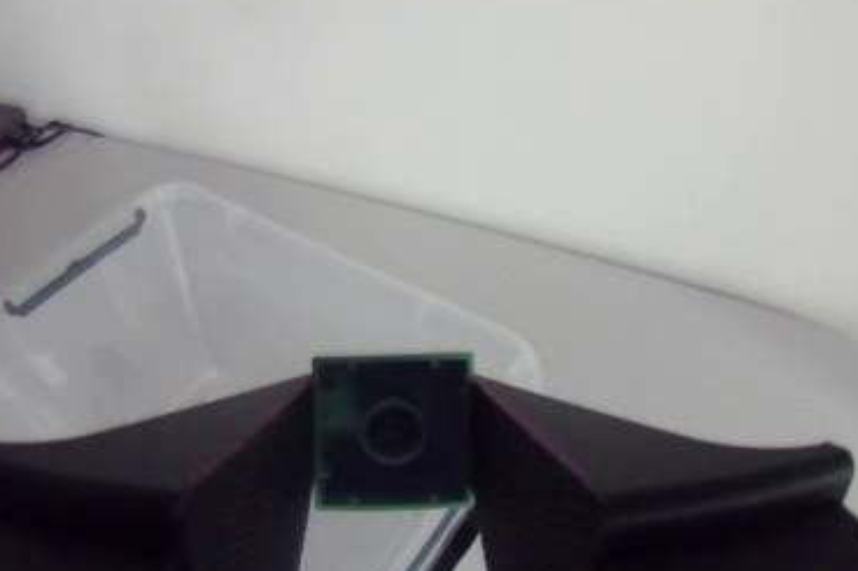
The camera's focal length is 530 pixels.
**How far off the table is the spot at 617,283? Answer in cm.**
0.0 centimeters.

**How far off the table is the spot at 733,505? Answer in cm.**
32.6 centimeters.

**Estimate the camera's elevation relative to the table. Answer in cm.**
36.9 centimeters.

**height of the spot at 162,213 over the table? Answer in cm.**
16.6 centimeters.

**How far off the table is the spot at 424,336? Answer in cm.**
16.0 centimeters.

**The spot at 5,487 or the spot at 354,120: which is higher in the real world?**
The spot at 5,487.

